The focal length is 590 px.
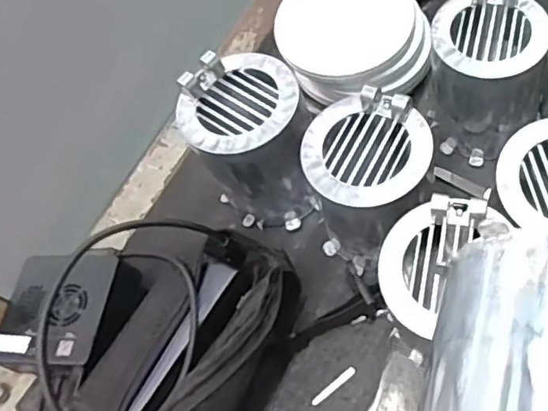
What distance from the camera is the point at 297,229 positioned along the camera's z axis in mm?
495

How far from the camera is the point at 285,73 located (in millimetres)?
430

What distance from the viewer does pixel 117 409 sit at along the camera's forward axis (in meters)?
0.413

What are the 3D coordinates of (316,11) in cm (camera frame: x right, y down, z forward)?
(4.0, -17.7, 52.4)

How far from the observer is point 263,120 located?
0.416 meters

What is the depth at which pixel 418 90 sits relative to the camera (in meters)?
0.526

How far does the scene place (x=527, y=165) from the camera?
1.149ft

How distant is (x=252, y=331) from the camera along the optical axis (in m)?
0.368

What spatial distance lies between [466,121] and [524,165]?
0.115m

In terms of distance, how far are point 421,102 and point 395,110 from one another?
0.516ft

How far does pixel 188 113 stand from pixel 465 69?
20.0 centimetres

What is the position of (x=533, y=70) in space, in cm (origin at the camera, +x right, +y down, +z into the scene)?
(18.6, -9.7, 38.9)

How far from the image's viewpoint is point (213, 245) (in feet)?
1.437

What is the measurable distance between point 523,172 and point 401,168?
0.259ft

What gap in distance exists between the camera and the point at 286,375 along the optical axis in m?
0.449

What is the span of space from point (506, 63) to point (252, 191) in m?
0.210

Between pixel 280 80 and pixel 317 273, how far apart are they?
0.513 feet

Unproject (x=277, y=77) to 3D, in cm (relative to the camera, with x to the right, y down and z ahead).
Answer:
(0.5, -9.4, 42.7)
